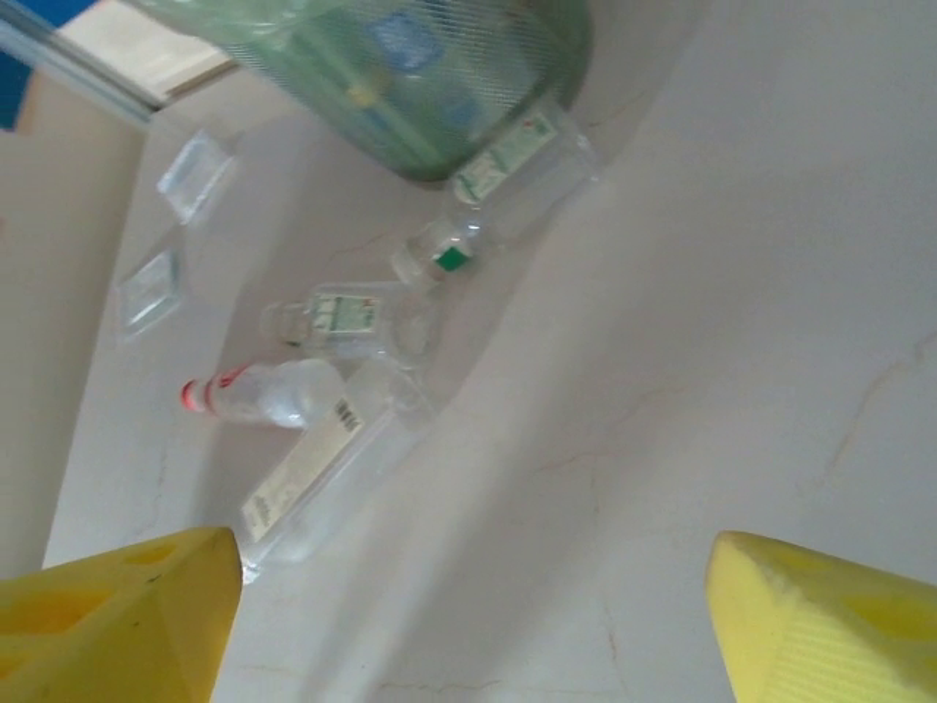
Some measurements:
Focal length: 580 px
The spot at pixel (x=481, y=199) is 58mm above the floor.
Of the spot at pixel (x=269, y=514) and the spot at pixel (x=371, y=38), the spot at pixel (x=269, y=514) is lower.
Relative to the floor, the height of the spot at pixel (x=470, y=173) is 59mm.
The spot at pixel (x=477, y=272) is 0mm above the floor.
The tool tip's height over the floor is 270mm.
